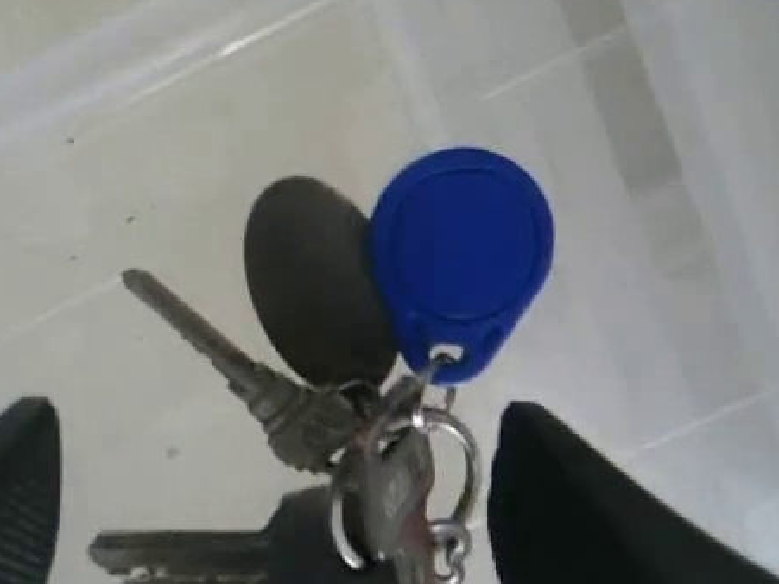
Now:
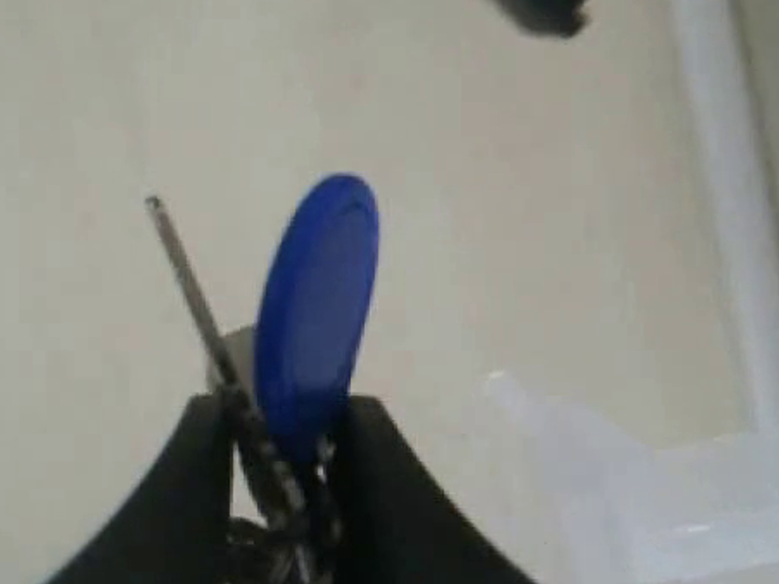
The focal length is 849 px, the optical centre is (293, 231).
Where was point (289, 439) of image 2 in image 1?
moved
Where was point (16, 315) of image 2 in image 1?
out of view
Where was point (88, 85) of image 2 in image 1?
out of view
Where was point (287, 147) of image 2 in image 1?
out of view
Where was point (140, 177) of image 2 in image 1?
out of view
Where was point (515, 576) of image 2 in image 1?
on the gripper
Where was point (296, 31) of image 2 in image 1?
out of view
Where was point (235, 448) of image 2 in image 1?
on the gripper
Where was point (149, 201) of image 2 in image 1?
out of view
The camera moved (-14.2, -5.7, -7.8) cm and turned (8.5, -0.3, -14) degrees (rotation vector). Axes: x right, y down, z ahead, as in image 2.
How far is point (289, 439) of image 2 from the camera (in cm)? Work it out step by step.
In image 1: it moved, so can't triangulate
Depth by eye ≈ 10.6 cm
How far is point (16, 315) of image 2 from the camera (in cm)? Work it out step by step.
In image 1: out of view, so can't triangulate
Depth by eye ≈ 32.7 cm
